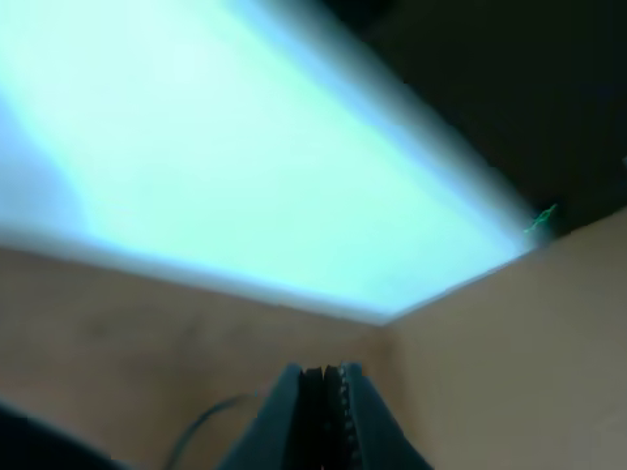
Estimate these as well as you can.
Tell me if the spot at (318,195) is nearer to the camera than 80 cm. Yes or no?
yes
What margin of depth does the spot at (161,357) have over the spot at (52,156)? Answer in centimetres.
13.9 cm
Please determine how far apart the spot at (161,357) and the spot at (550,451) are. Answer in centimetres.
65.9 cm
